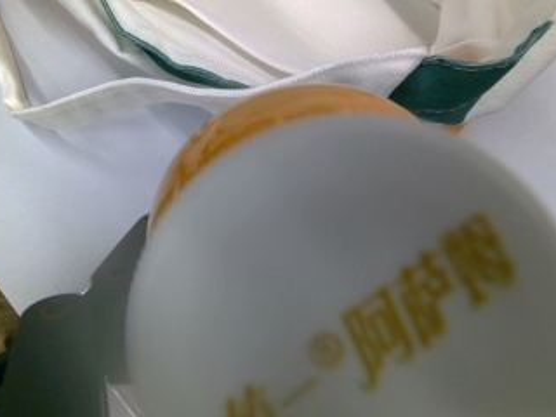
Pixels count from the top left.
can see the cream bag ... true
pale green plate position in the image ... pale green plate not found
